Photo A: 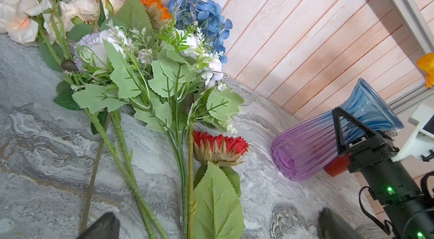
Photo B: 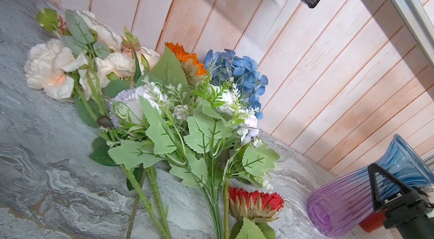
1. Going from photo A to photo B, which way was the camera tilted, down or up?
up
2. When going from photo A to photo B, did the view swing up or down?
up
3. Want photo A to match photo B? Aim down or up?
up
